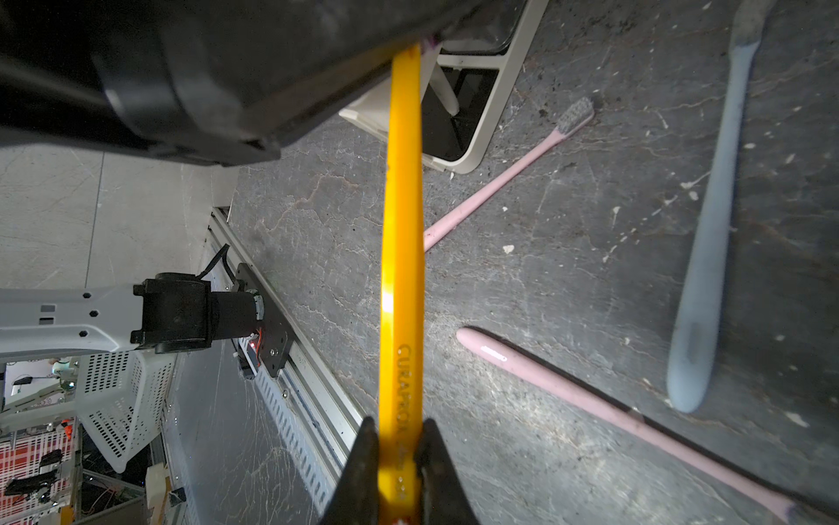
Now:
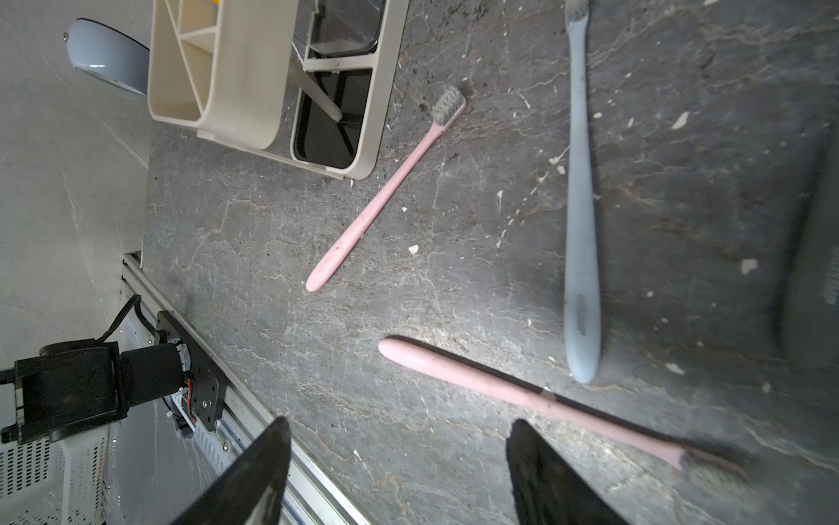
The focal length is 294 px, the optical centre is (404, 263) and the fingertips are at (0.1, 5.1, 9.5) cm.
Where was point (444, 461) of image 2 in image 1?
[506, 454]
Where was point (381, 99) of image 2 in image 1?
[500, 100]
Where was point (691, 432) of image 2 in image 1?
[804, 488]
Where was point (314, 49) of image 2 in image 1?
[442, 45]
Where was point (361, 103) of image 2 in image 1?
[472, 102]
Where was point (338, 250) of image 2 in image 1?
[429, 237]
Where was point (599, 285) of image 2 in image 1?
[719, 318]
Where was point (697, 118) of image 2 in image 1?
out of view
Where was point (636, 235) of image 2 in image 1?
[775, 275]
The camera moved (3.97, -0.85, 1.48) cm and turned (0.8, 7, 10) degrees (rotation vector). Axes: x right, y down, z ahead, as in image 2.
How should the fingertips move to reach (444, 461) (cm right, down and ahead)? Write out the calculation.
Match in image 1: (506, 454)
Lens distortion: small
Corrected for the turn = (506, 454) rotated by (-0.8, -7, -10) degrees = (499, 435)
Shift in x = 499 - 444 = 55 px
Pixels from centre = 499 - 404 = 95 px
Depth = (focal length * move right - pixels from centre * move ahead) / shift = (294 * 3.97 - 95 * 1.48) / 55 = (1167.18 - 140.6) / 55 = 1026.58 / 55 = 18.7 cm
Right of the camera ~ 2.6 cm
Down from the camera ~ 11.7 cm
Offset = (right, down, depth) - fingertips = (2.6, 11.7, 18.7) - (0.1, 5.1, 9.5) = (2.5, 6.6, 9.2) cm
If I closed now, would that point be between the fingertips? no
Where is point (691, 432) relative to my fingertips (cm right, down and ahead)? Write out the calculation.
Match in image 1: (804, 488)
Lens distortion: small
Corrected for the turn = (804, 488) rotated by (-0.8, -7, -10) degrees = (745, 401)
Shift in x = 745 - 691 = 54 px
Pixels from centre = 745 - 404 = 341 px
Depth = (focal length * move right - pixels from centre * move ahead) / shift = (294 * 3.97 - 341 * 1.48) / 54 = (1167.18 - 504.68) / 54 = 662.5 / 54 = 12.3 cm
Right of the camera ~ 12.1 cm
Down from the camera ~ 6.6 cm
Offset = (right, down, depth) - fingertips = (12.1, 6.6, 12.3) - (0.1, 5.1, 9.5) = (12.0, 1.5, 2.8) cm
If I closed now, would that point be between the fingertips? no
